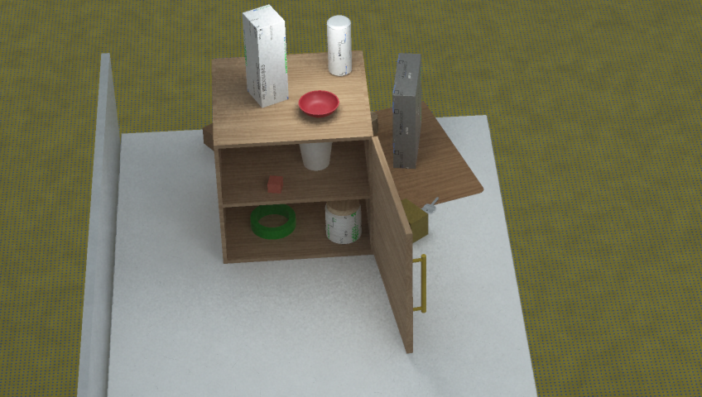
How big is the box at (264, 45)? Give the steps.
Actual span ≈ 22.3 cm
Opposite edges: (262, 7), (269, 105)
Span in pixels = √((269 - 262)² + (105 - 7)²) = 98 px
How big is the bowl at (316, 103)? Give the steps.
Actual span ≈ 8.7 cm
Opposite edges: (299, 103), (338, 103)
Span in pixels = 338 - 299 = 39 px
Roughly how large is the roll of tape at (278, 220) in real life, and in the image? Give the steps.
Actual span ≈ 10.0 cm
Opposite edges: (251, 223), (295, 219)
Span in pixels = √((295 - 251)² + (223 - 219)²) = 44 px
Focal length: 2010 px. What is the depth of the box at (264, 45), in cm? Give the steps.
Depth = focal length · actual span / span in pixels = 2010 · 22.3 / 98 = 457.4 cm
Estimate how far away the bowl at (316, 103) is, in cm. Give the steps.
Depth = focal length · actual span / span in pixels = 2010 · 8.7 / 39 = 448.4 cm
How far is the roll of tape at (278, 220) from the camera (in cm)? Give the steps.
Depth = focal length · actual span / span in pixels = 2010 · 10.0 / 44 = 456.8 cm
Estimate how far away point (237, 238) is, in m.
4.570
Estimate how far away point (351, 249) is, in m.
4.532
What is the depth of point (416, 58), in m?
4.745
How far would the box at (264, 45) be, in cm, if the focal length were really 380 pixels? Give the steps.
Depth = focal length · actual span / span in pixels = 380 · 22.3 / 98 = 86.5 cm
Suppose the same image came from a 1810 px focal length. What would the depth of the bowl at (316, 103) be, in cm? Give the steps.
Depth = focal length · actual span / span in pixels = 1810 · 8.7 / 39 = 403.8 cm
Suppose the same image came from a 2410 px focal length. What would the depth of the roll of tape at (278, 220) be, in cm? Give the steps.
Depth = focal length · actual span / span in pixels = 2410 · 10.0 / 44 = 547.7 cm
